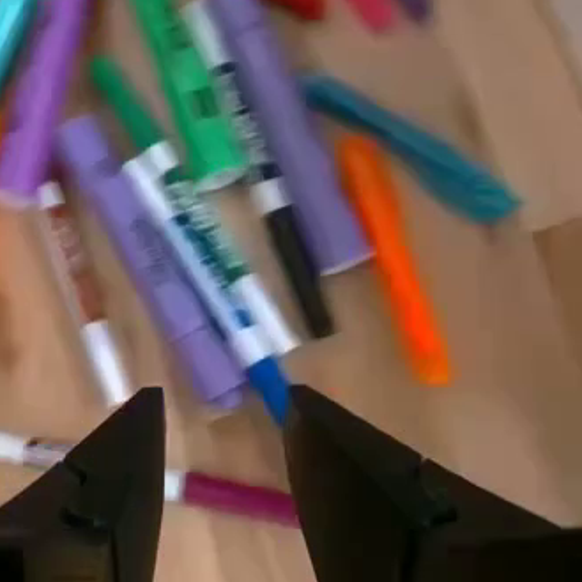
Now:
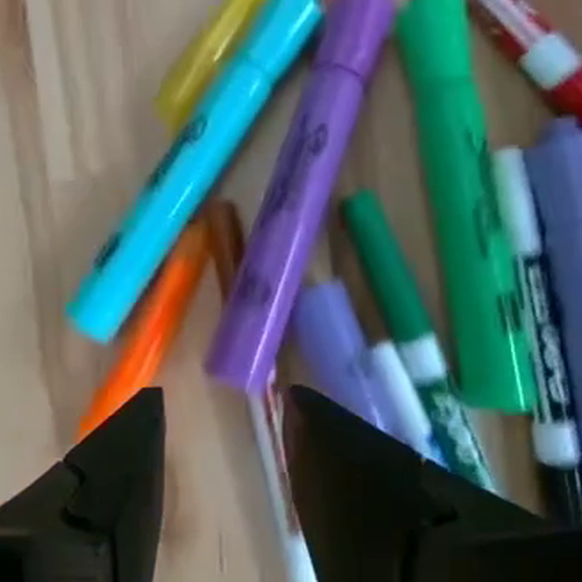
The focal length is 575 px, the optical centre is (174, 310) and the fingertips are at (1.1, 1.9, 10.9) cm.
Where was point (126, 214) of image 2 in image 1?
out of view
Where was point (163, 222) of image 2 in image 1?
out of view
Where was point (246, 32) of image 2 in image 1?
out of view
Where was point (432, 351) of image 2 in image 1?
[160, 150]
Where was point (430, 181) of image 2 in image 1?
[143, 32]
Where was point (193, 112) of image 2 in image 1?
out of view
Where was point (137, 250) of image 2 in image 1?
out of view
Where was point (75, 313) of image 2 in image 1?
out of view
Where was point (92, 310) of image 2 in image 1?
out of view
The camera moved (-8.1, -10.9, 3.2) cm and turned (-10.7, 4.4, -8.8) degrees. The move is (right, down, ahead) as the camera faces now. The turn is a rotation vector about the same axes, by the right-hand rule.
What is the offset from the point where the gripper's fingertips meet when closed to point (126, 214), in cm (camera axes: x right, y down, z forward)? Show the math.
In image 1: out of view, so can't triangulate
Depth by eye ≈ 17.1 cm
Right of the camera = (x − centre x) × depth ÷ focal length = (126 − 174) × 17.1 ÷ 575 = -1.4 cm
Down from the camera = (y − centre y) × depth ÷ focal length = (214 − 310) × 17.1 ÷ 575 = -2.9 cm
From the fingertips = (right, down, depth) − fingertips = (-1.4, -2.9, 17.1) − (1.1, 1.9, 10.9) = (-2.5, -4.8, 6.2) cm
Would closing now pinch that exact spot? no
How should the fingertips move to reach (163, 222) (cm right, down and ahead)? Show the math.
In image 1: out of view, so can't triangulate
Depth by eye ≈ 16.8 cm
Right of the camera = (x − centre x) × depth ÷ focal length = (163 − 174) × 16.8 ÷ 575 = -0.3 cm
Down from the camera = (y − centre y) × depth ÷ focal length = (222 − 310) × 16.8 ÷ 575 = -2.6 cm
From the fingertips = (right, down, depth) − fingertips = (-0.3, -2.6, 16.8) − (1.1, 1.9, 10.9) = (-1.4, -4.5, 5.9) cm
Would closing now pinch that exact spot? no
